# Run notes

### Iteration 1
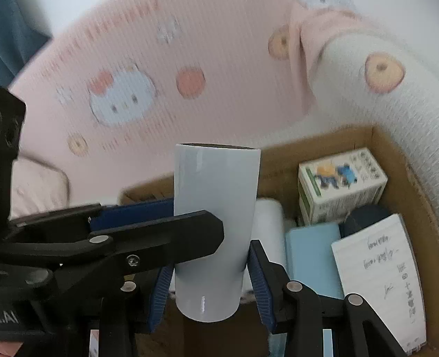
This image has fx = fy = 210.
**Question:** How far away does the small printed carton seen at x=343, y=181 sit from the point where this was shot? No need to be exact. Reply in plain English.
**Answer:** It's 0.17 m away.


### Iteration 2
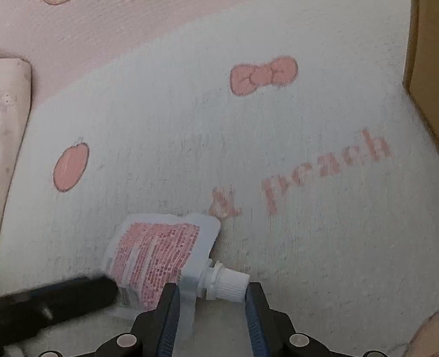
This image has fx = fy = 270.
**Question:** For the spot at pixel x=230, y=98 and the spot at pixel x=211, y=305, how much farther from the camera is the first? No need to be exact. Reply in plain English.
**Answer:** by 0.05 m

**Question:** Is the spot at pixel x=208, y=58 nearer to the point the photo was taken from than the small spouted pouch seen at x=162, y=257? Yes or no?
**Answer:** No

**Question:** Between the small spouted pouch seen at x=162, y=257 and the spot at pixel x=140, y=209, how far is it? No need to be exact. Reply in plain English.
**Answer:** roughly 0.04 m

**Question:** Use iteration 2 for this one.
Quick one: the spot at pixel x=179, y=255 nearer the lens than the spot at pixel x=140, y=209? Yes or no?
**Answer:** Yes

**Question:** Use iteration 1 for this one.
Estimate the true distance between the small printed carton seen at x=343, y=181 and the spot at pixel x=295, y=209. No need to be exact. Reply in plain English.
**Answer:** approx 0.09 m

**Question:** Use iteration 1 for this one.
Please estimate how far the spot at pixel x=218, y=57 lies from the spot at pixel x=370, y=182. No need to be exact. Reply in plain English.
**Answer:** I get 0.37 m.

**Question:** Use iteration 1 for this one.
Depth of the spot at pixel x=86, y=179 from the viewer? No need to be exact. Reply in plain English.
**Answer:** Estimated at 0.53 m.

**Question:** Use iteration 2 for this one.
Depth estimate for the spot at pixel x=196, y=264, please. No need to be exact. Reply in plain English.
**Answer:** I'd say 0.12 m.

